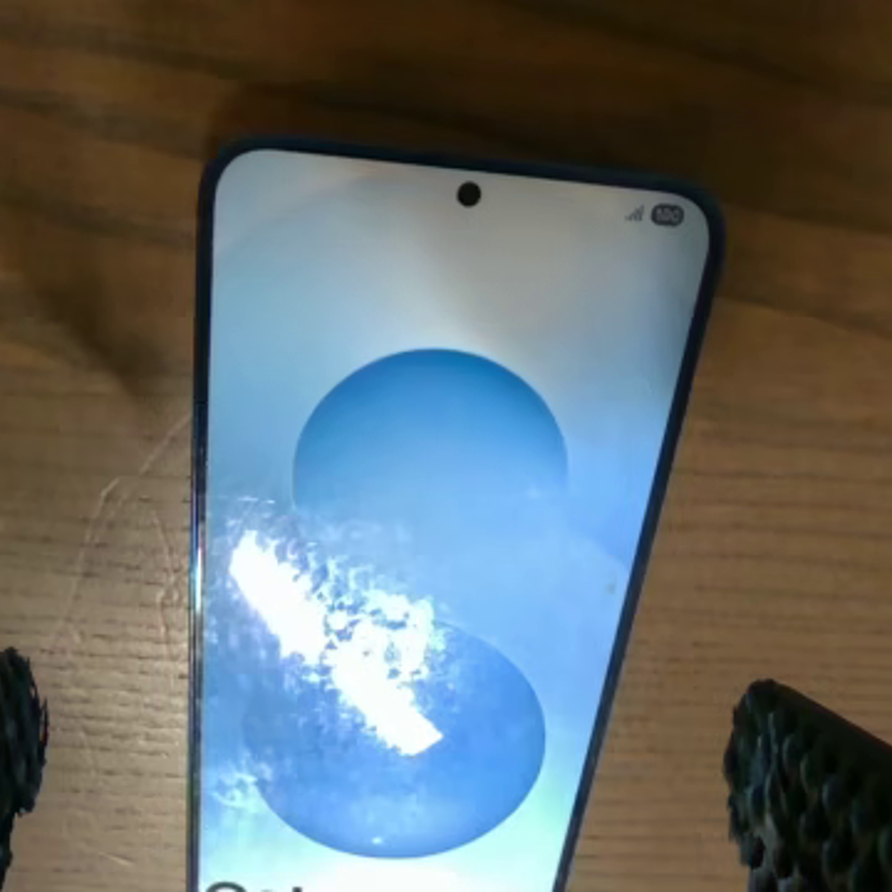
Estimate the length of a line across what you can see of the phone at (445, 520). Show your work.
Physical span: about 7.4 cm
Edges: (195, 514), (653, 526)
Span in pixels = sqrt((653 - 195)^2 + (526 - 514)^2) = 458 px
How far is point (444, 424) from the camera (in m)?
0.124
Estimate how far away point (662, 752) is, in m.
0.159
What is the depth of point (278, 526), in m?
0.130
